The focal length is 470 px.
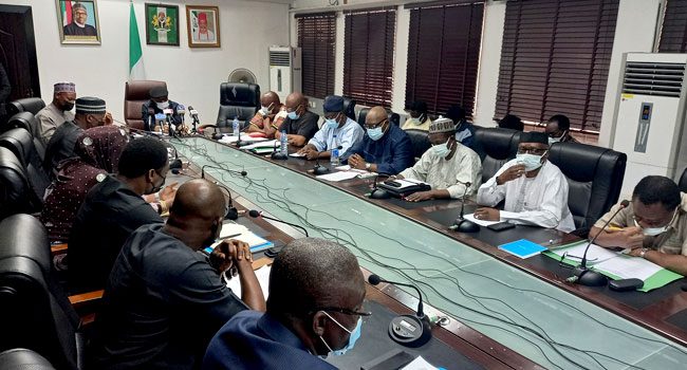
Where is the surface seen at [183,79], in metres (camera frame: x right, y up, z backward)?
(-2.30, 1.51, -6.82)

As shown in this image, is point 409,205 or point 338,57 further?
point 338,57

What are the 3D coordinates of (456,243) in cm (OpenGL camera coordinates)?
(51, -27, -214)

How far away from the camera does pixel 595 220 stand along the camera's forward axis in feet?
8.21

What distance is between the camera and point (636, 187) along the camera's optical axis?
1.94 metres

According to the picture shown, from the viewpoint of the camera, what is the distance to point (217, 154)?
4168mm

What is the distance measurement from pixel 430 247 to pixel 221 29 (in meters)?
5.86

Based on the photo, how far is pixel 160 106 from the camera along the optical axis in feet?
16.1

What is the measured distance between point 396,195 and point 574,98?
7.09 ft

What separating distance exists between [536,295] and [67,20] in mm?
6342

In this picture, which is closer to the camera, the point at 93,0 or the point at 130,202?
the point at 130,202

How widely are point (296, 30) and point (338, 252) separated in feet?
23.2

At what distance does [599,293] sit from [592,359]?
14.7 inches

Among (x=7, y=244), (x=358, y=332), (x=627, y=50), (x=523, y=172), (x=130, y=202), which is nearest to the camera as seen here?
(x=358, y=332)

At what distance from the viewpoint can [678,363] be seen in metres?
1.32

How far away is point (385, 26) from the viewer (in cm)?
576

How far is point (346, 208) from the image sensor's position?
2.68 meters

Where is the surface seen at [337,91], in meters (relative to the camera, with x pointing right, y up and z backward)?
(-0.08, 1.32, -6.71)

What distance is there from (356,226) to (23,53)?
538cm

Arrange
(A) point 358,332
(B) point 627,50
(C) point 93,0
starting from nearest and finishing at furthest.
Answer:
(A) point 358,332, (B) point 627,50, (C) point 93,0

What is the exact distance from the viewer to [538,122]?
4.33 metres

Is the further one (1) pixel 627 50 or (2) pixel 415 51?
(2) pixel 415 51

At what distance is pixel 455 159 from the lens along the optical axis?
3.15 metres
